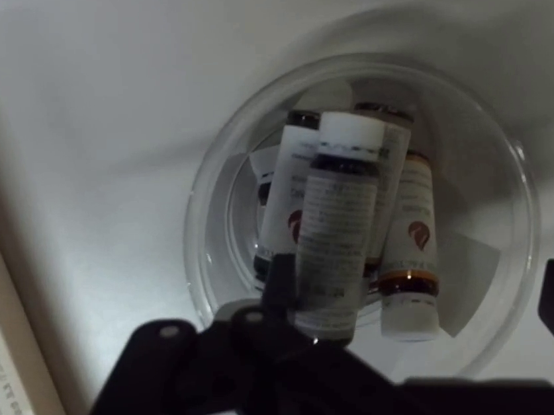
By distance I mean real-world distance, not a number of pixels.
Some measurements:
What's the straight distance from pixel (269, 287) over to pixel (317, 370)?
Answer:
4.7 cm.
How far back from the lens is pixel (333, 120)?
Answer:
16.0 cm.
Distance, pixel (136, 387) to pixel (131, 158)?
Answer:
14.0 cm.
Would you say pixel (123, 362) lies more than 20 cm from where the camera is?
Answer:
No.
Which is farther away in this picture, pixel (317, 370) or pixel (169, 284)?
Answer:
Pixel (169, 284).
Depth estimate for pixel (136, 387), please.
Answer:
9.3 cm.
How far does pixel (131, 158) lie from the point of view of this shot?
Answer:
21.7 cm.
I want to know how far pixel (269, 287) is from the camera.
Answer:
13.3 cm.
